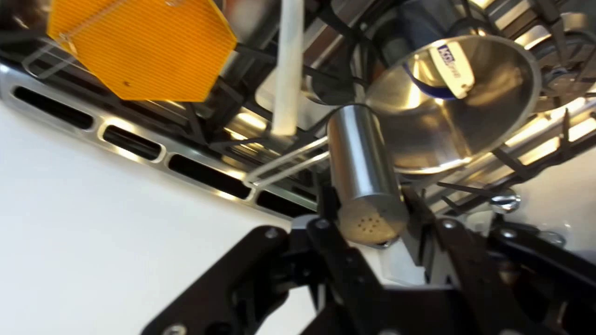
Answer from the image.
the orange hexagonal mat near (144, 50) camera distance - 37 centimeters
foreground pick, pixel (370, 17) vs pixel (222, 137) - Pixel (370, 17)
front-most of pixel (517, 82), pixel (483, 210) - Pixel (517, 82)
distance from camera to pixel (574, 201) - 72 centimeters
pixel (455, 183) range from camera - 65 centimeters
